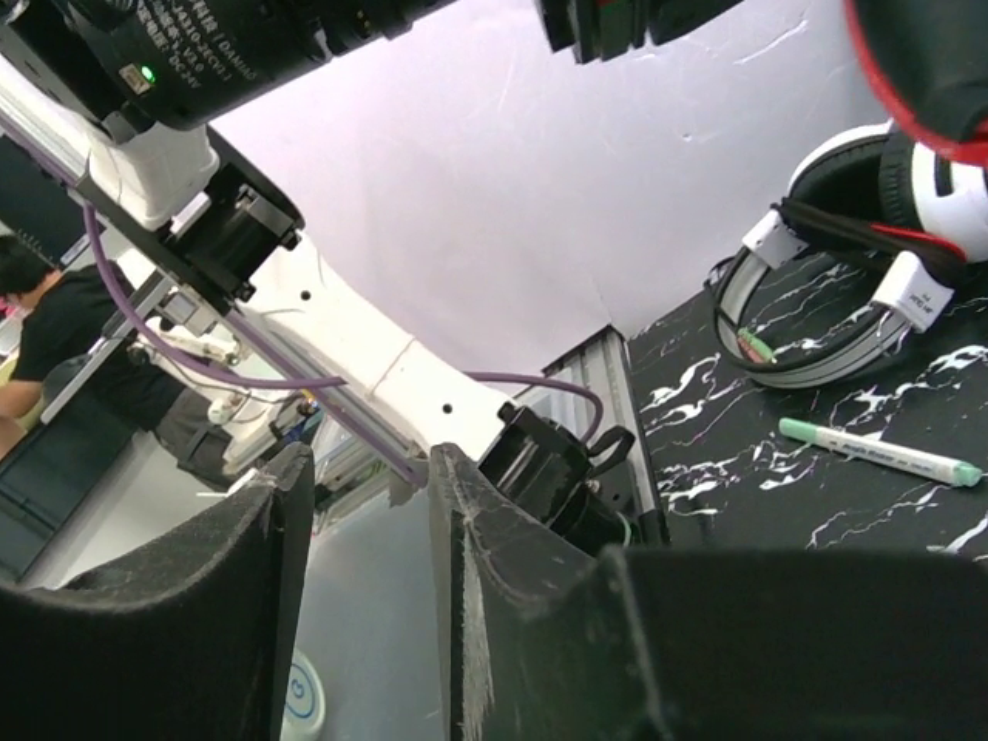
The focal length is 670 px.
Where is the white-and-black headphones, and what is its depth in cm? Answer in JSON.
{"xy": [899, 204], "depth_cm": 41.4}
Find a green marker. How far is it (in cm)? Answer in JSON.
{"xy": [944, 470], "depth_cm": 35.5}
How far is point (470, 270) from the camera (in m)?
0.726
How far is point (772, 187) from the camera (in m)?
0.629
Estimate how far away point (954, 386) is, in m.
0.391
